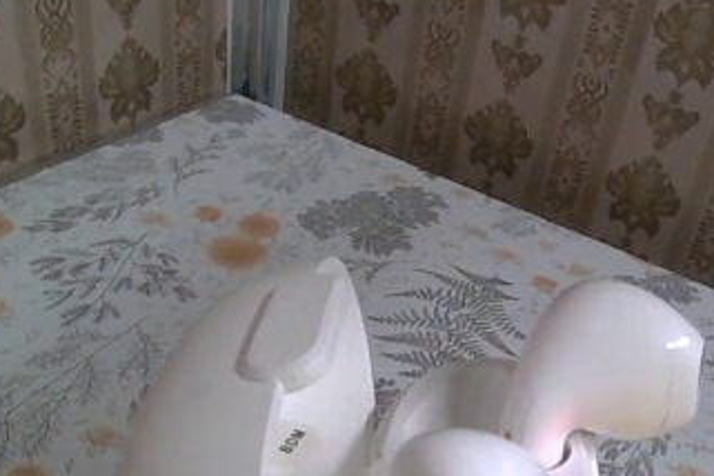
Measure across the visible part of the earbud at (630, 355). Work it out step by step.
Real size ≈ 1.9 cm
Opposite edges: (508, 392), (700, 335)
Size in pixels = sqrt((700 - 508)^2 + (392 - 335)^2) = 200 px
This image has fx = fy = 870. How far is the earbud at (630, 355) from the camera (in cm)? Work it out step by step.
Depth = focal length * real size / size in pixels = 870 * 1.9 / 200 = 8.3 cm
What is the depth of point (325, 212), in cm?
66.6
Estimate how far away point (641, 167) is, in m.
0.733
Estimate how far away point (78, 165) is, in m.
0.652
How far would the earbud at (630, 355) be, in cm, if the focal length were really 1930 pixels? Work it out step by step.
Depth = focal length * real size / size in pixels = 1930 * 1.9 / 200 = 18.3 cm
